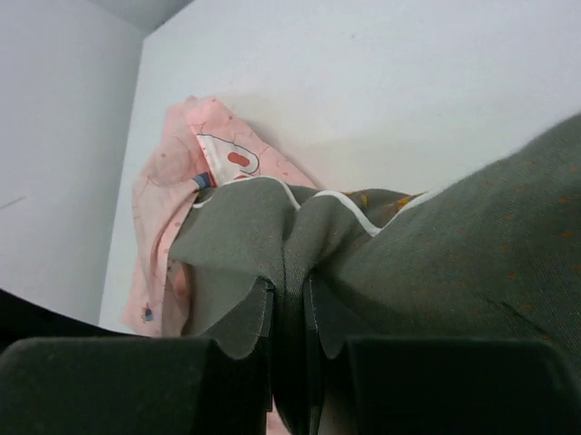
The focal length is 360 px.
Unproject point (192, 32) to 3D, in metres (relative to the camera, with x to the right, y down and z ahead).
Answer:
(-0.166, -0.303, 0.571)

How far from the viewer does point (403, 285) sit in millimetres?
129

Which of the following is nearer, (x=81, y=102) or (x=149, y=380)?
(x=149, y=380)

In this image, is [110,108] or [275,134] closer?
[275,134]

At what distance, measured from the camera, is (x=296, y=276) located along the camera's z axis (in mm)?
129

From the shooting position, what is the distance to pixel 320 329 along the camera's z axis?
0.083 meters

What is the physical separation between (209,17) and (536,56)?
47.3 cm

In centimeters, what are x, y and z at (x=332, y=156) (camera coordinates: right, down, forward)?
(3.4, -5.8, 32.4)

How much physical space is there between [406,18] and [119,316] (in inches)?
23.60

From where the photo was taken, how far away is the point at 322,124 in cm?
33.8

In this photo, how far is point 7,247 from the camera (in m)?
0.614

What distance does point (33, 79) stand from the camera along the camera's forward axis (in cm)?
62.9

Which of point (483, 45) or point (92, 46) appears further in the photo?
point (92, 46)

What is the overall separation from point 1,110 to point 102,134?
0.514 feet

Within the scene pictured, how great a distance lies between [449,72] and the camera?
257 mm

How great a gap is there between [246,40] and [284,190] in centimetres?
36.0

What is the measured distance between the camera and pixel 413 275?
12.9cm
